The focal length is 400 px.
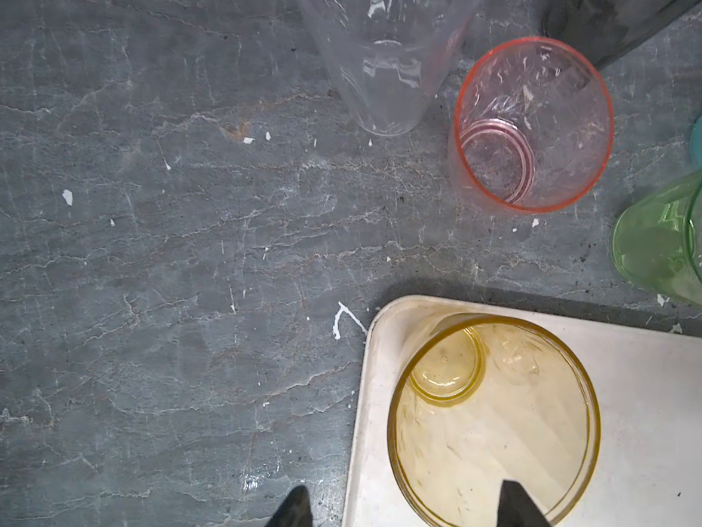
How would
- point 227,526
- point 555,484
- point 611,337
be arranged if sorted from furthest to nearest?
point 227,526
point 611,337
point 555,484

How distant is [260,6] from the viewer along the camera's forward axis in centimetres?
30.3

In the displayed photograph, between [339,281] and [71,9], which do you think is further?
[71,9]

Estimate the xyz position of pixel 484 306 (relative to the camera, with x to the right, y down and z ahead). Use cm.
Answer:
(9.4, 2.8, 26.9)

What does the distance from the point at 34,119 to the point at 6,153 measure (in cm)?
2.9

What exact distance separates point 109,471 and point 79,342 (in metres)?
0.088

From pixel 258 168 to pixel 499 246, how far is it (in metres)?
0.181

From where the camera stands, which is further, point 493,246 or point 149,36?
point 149,36

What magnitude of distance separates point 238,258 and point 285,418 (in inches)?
4.44

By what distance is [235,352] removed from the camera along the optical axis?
0.979 ft

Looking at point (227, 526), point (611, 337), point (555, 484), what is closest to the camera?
point (555, 484)

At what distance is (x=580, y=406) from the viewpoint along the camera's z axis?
0.146 metres

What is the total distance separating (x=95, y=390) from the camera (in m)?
0.306

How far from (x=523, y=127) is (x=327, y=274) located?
0.171 metres

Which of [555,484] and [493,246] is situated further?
[493,246]

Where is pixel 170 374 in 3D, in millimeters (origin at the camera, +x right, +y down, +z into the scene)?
(-125, 75, 302)

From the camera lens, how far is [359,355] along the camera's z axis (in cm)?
29.1

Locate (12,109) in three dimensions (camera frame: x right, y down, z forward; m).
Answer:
(-0.229, -0.098, 0.316)

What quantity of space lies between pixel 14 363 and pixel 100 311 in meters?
0.067

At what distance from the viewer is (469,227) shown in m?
0.286

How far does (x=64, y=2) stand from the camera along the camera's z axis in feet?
1.033

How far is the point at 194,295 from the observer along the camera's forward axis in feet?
0.991

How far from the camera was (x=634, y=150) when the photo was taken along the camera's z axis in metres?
0.278
